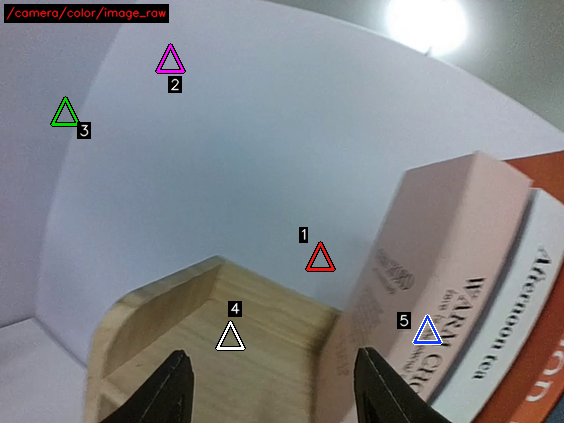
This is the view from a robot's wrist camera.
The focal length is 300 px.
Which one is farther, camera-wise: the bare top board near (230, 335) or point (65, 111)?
point (65, 111)
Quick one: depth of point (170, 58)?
54.0 centimetres
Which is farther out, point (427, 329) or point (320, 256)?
point (320, 256)
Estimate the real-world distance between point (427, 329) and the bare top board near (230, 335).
19.9 centimetres
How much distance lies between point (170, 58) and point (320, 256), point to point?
48.6 centimetres
